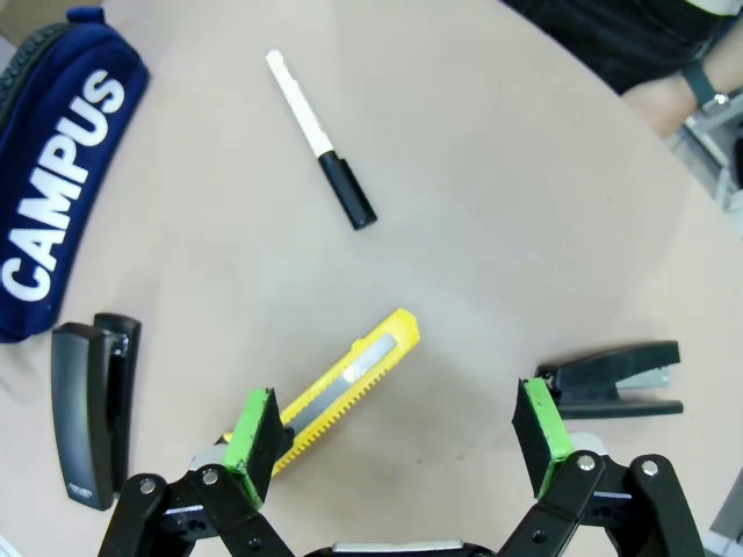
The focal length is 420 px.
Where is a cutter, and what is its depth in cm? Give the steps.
Position in the image: (347, 390)
Endpoints: (323, 375), (352, 406)
Size in pixels = √((352 − 323)² + (406 − 375)²) = 42 px
Actual size ≈ 2.4 cm
Distance from the camera = focal length × actual size / size in pixels = 420 × 2.4 / 42 = 24.0 cm
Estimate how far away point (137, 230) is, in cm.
23.7
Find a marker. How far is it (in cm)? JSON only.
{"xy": [319, 138], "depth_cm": 25.1}
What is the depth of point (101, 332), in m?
0.196
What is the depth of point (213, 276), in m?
0.240
